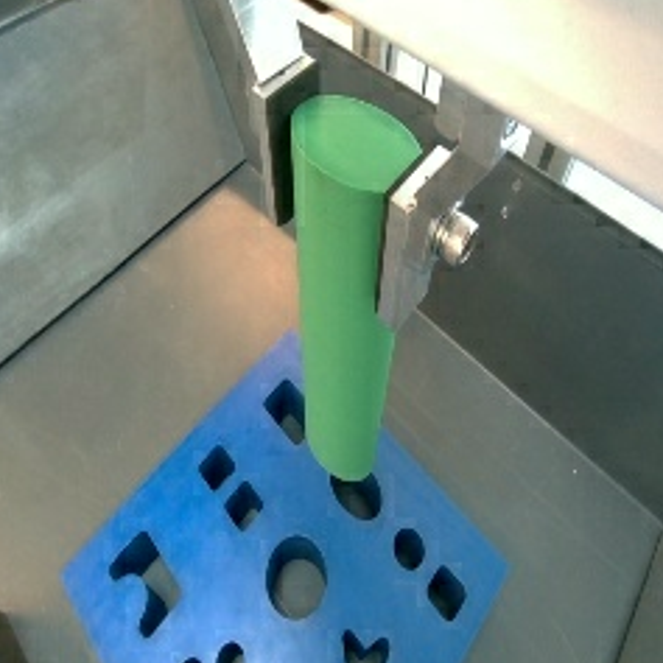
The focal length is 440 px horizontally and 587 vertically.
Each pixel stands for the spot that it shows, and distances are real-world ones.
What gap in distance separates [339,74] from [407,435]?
0.848 ft

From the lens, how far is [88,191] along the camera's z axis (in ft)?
1.559

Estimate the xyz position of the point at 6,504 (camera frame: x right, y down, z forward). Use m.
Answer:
(-0.284, 0.114, 0.369)

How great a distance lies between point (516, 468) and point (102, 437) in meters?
0.383

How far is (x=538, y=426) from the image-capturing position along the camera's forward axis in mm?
418

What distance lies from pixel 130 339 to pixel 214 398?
10.9 cm

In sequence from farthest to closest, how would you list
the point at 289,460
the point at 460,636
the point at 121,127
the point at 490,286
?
the point at 121,127 → the point at 490,286 → the point at 289,460 → the point at 460,636

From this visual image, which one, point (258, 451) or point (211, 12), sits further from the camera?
point (211, 12)

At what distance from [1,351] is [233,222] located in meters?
0.265

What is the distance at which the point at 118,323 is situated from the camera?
459 millimetres

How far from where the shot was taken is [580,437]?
0.401 m

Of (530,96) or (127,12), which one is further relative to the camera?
(127,12)

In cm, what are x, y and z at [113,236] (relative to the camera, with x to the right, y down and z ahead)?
(-24.8, -8.1, 48.8)

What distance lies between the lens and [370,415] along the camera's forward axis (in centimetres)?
18.7

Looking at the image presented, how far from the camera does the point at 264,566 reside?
30.7cm

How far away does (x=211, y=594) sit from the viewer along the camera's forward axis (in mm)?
297

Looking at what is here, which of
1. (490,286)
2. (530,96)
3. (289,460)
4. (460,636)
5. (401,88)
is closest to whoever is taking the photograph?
(530,96)

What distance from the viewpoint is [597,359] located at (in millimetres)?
358

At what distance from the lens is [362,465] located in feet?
0.704

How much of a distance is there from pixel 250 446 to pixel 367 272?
24.2 centimetres

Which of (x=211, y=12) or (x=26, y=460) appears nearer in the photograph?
(x=26, y=460)

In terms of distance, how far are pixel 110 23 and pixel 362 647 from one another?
54.2 cm

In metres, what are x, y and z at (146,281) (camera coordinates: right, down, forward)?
(-0.208, -0.043, 0.485)
